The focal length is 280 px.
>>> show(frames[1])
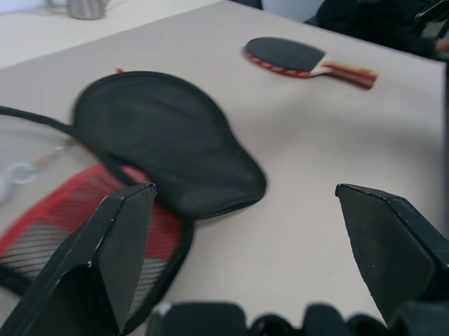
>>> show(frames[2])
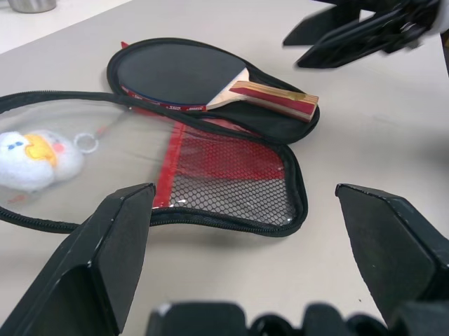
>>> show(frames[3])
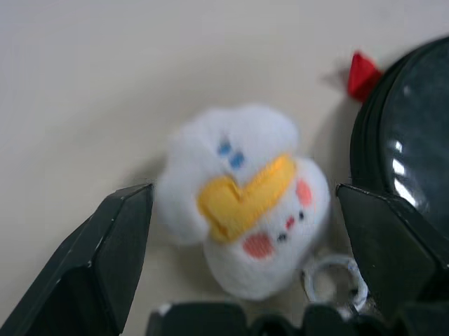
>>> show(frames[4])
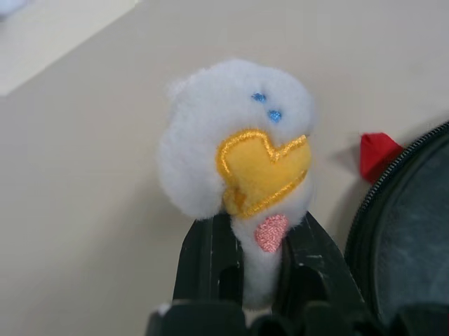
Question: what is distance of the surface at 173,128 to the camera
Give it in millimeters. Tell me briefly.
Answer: About 72 mm.

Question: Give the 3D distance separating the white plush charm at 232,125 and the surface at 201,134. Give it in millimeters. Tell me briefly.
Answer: It comes to 8 mm.

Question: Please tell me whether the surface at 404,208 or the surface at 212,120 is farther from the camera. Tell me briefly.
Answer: The surface at 404,208, by depth.

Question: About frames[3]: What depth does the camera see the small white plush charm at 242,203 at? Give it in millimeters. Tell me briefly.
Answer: Estimated at 94 mm.

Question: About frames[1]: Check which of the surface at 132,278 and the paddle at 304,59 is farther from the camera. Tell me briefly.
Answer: The paddle at 304,59 is the farther one.

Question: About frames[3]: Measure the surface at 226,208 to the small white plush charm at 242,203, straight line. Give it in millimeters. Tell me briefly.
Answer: 5 mm

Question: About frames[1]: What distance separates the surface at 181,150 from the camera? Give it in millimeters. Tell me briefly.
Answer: 307 mm from the camera.

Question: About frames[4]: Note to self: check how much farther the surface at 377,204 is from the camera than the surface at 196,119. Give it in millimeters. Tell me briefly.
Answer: It's 60 mm deeper.

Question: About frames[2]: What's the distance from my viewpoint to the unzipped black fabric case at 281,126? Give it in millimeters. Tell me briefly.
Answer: Around 292 mm.

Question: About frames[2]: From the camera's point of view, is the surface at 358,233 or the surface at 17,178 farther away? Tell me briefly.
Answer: The surface at 17,178, by depth.

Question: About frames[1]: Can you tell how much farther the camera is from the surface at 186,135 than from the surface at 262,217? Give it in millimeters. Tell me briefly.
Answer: 60 mm.

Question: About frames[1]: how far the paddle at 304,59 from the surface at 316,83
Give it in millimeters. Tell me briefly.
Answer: Straight line: 75 mm.

